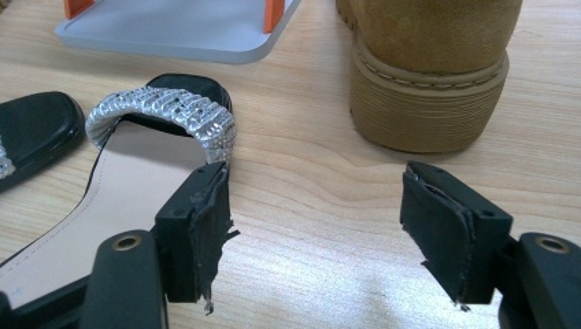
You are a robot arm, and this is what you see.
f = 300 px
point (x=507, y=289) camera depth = 6.6 cm.
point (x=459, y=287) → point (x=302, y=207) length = 10.1 cm.
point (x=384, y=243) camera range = 14.9 cm.
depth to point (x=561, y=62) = 21.9 cm.
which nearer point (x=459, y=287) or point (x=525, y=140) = Point (x=459, y=287).
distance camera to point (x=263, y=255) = 15.2 cm.
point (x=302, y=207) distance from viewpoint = 16.7 cm.
